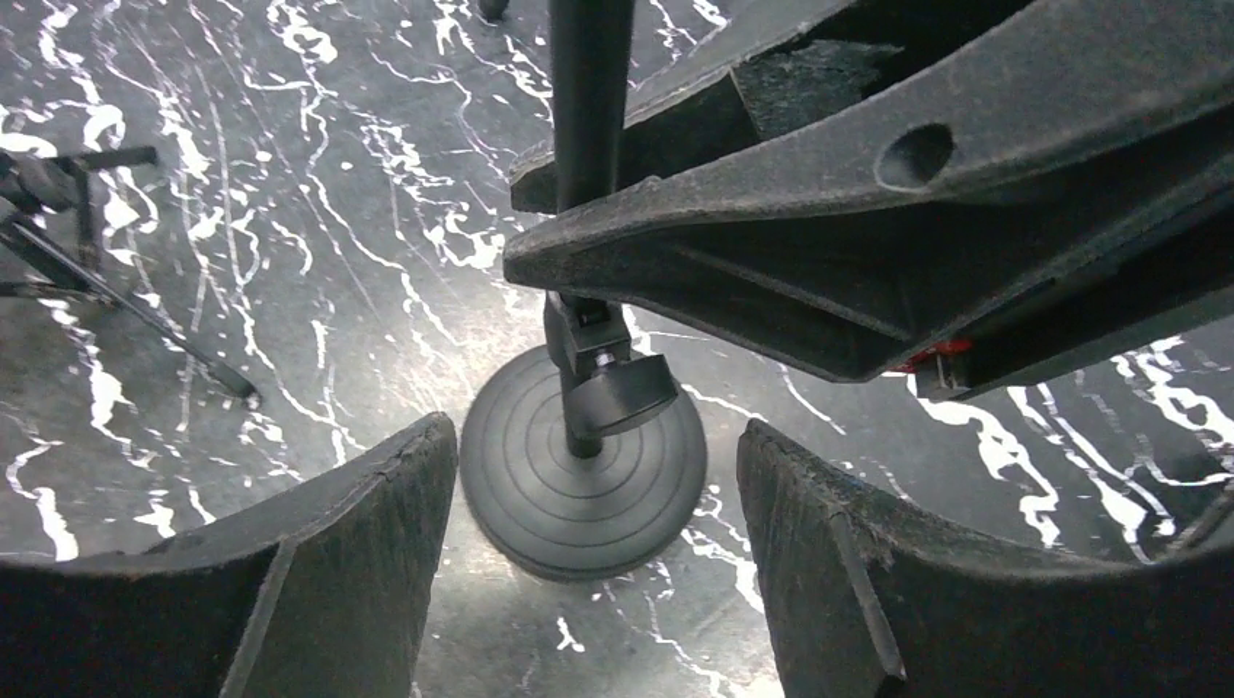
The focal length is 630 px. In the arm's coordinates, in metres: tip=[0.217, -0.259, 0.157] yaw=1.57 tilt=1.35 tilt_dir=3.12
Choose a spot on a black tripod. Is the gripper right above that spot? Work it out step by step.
Black tripod: at (44, 182)
Where the gripper would land: (595, 429)
Gap right in the image ≈ -0.216 m
Gap up in the image ≈ 0.122 m
Image right, in the arm's axes = (cos(yaw), sin(yaw)) = (cos(1.57), sin(1.57)) = (0.001, 1.000)
Image up, in the arm's axes = (-sin(yaw), cos(yaw)) = (-1.000, 0.001)
Move = gap right · image right + gap up · image up = -0.216 · (0.001, 1.000) + 0.122 · (-1.000, 0.001) = (-0.122, -0.216) m
Goal = tip + move = (0.217, -0.259) + (-0.122, -0.216) = (0.095, -0.475) m
Distance to move = √((-0.122)² + (-0.216)²) = 0.248 m
Lined up (within 0.02 m)? 0.248 ≥ 0.02, so no
